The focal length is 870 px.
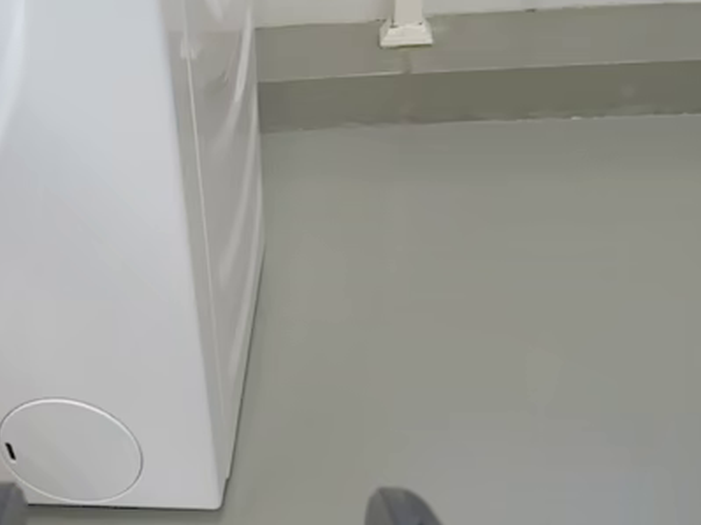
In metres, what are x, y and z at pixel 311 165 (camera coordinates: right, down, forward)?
(-0.052, -0.120, 1.137)

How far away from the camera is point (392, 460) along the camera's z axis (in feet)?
2.280

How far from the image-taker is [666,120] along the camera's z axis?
3.978 ft

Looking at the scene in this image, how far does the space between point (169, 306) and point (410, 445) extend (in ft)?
0.887

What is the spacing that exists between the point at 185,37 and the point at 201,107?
50 mm

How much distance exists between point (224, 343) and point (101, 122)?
0.692 ft

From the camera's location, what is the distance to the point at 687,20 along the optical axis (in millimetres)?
1314

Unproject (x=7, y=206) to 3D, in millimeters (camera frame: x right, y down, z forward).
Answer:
(-195, -34, 486)

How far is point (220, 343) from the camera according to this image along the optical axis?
0.602 meters

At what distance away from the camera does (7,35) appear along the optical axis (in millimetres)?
450

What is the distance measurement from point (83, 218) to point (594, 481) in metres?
0.421

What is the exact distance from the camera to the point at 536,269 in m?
0.926

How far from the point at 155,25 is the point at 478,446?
1.395 ft

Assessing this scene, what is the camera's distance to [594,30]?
129.9 cm

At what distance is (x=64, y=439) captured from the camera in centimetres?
58.5

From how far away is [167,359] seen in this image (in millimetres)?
545

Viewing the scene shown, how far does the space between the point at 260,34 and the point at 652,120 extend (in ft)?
1.723

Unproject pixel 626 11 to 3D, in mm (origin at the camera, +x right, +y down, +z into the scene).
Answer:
(369, -342, 1366)
